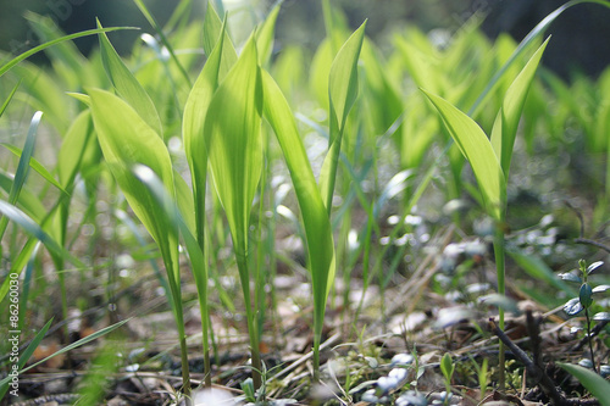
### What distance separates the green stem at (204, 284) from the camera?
33.7 centimeters

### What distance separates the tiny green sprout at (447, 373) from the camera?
30.5 centimeters

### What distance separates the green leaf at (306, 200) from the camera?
32.4 centimeters

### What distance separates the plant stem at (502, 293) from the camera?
34.0 centimeters

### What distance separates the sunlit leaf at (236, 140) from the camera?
31.6 centimeters

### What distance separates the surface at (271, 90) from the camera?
32.0 centimeters

